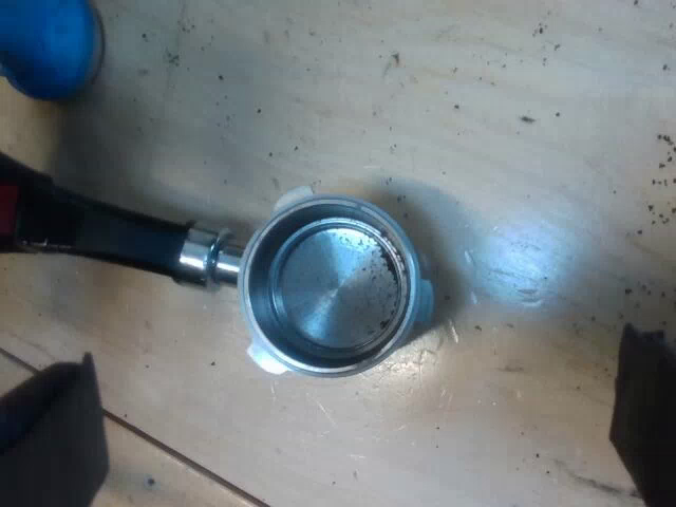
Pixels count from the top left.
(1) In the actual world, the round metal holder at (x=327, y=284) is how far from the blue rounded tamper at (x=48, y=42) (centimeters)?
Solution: 15.2 centimetres.
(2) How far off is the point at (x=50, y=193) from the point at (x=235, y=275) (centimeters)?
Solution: 7.9 centimetres.
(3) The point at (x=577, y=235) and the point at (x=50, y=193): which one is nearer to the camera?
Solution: The point at (x=577, y=235).
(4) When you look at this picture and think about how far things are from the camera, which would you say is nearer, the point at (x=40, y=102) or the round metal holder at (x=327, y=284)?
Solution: The round metal holder at (x=327, y=284).
